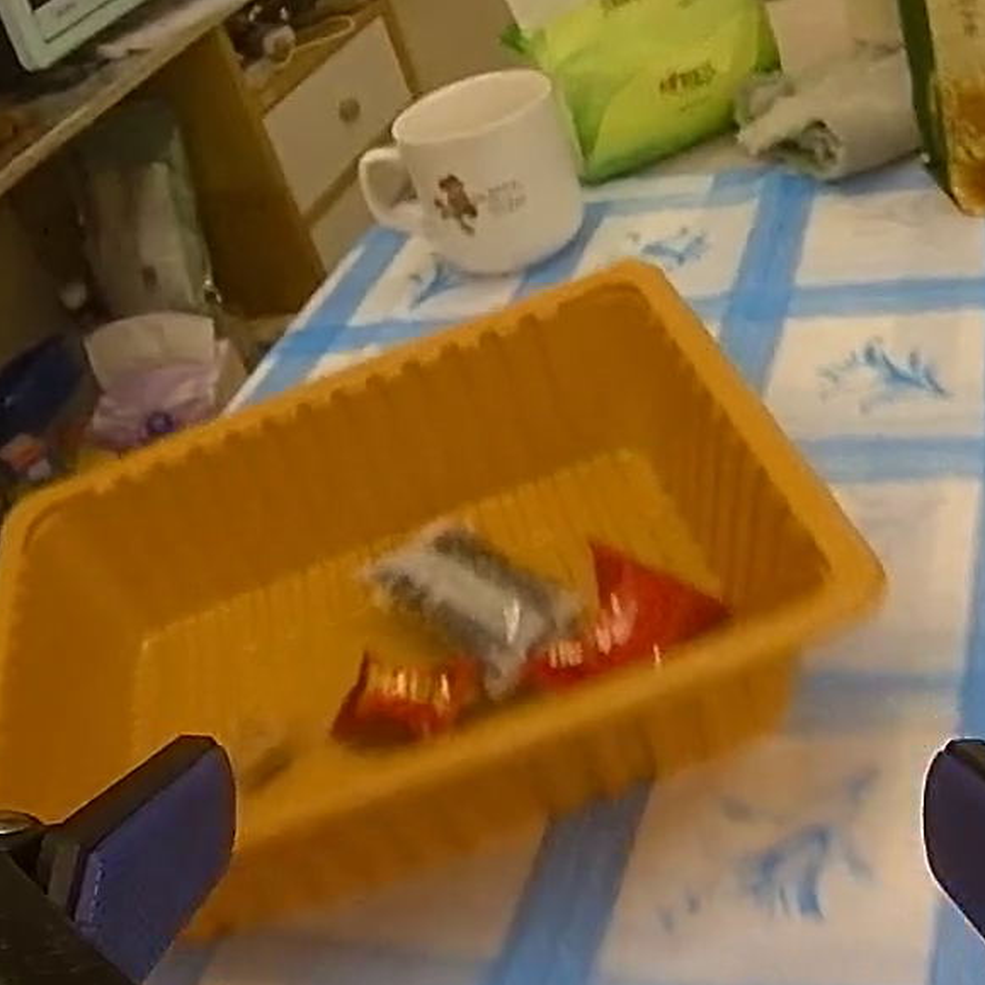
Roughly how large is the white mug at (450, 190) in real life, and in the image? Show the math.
Real span: about 11.1 cm
Edges: (377, 220), (572, 142)
Span in pixels = sqrt((572 - 377)^2 + (220 - 142)^2) = 210 px
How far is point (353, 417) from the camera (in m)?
0.477
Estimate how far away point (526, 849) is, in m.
0.362
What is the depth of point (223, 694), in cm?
45.0
